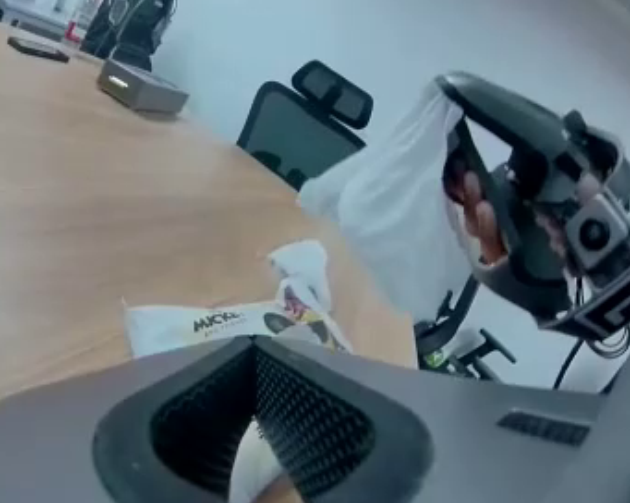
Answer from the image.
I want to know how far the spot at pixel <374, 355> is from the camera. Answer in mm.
About 326 millimeters.
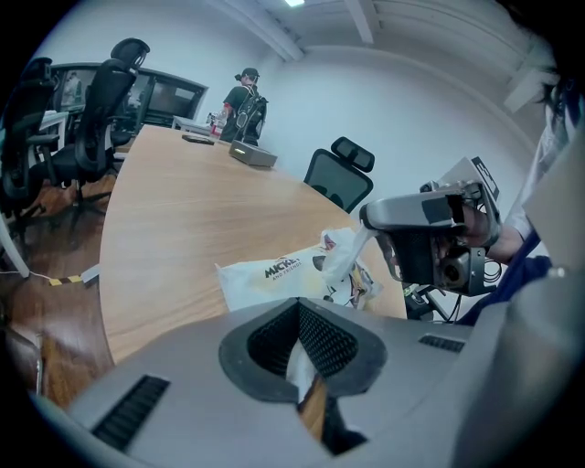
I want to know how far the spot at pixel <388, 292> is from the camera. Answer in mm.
About 248 millimeters.
